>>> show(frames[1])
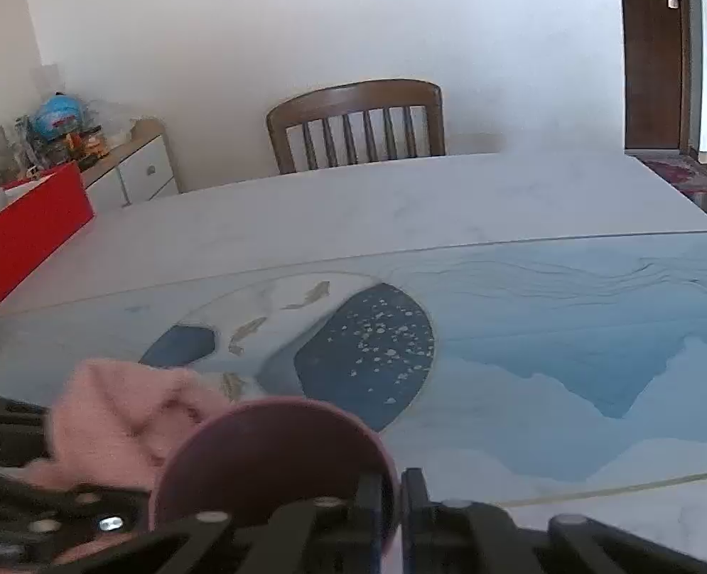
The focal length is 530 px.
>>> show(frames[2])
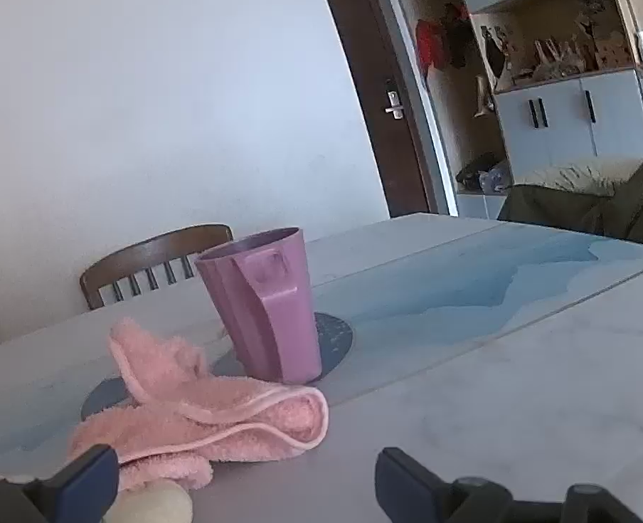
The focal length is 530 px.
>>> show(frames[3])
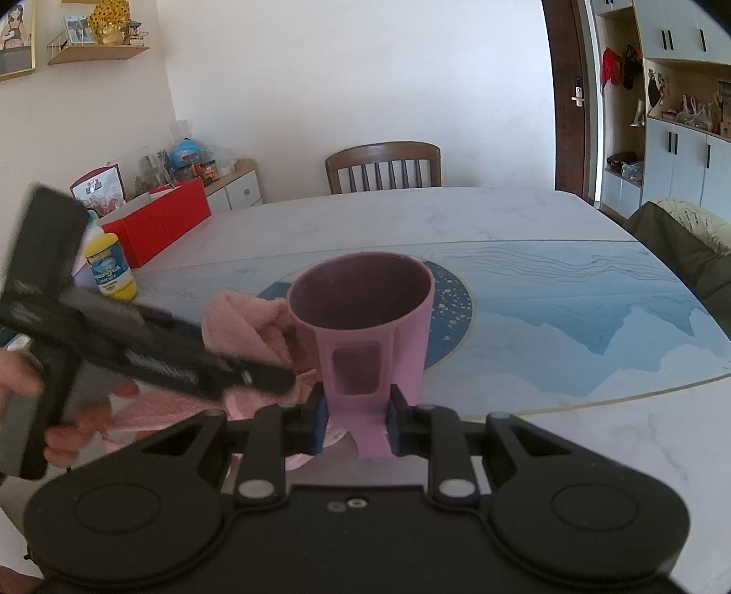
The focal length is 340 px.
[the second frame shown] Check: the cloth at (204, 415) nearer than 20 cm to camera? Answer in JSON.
{"answer": false}
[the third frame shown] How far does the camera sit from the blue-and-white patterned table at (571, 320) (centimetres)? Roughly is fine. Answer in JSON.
{"answer_cm": 28}
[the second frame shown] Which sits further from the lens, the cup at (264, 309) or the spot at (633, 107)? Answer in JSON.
{"answer": "spot at (633, 107)"}
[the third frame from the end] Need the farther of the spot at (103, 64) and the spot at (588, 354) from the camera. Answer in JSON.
{"answer": "spot at (103, 64)"}
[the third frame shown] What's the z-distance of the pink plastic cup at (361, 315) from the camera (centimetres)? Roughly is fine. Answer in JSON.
{"answer_cm": 19}
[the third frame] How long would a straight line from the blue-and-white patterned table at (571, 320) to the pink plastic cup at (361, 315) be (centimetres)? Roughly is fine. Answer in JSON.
{"answer_cm": 22}
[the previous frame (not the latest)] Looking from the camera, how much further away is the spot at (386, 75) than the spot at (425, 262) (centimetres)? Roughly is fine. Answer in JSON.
{"answer_cm": 274}
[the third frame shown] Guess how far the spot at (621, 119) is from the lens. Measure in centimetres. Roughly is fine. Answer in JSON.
{"answer_cm": 190}
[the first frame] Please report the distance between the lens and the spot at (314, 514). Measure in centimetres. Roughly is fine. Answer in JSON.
{"answer_cm": 9}
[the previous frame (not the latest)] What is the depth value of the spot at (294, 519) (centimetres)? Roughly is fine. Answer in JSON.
{"answer_cm": 21}
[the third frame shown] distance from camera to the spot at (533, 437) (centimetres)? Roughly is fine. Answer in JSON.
{"answer_cm": 7}
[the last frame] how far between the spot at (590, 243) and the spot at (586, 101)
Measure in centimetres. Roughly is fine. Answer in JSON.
{"answer_cm": 293}
